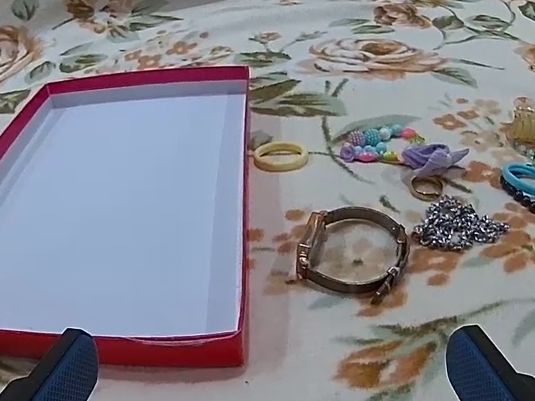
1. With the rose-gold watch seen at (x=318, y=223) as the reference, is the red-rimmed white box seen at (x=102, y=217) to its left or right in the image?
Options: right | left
left
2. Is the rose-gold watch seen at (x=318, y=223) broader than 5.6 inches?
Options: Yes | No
No
